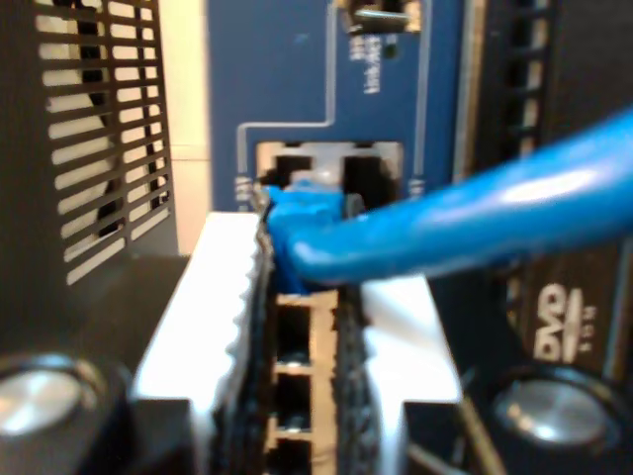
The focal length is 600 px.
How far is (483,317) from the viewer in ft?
0.264

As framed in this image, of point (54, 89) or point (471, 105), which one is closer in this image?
point (471, 105)

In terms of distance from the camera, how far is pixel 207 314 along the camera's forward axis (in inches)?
3.13

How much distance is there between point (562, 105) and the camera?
0.094 m

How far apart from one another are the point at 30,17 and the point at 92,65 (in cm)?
6.9

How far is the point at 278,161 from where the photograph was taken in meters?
0.114

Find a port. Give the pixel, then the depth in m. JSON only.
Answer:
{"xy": [326, 163], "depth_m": 0.113}

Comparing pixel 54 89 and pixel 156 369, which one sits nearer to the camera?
pixel 156 369

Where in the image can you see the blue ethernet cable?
(465, 223)

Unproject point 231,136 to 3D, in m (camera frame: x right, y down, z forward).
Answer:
(-0.017, -0.019, 0.113)

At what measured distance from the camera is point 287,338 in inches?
5.06

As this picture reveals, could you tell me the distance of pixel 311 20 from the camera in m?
0.106

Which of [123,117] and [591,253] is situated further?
[123,117]

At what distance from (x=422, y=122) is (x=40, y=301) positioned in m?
0.304

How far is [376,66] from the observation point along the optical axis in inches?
4.19

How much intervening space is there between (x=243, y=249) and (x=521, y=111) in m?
0.049

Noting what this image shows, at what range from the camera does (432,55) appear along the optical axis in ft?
0.344

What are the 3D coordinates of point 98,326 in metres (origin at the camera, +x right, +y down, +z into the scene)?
(-0.029, 0.012, 0.077)

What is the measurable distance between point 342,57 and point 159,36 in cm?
45.2
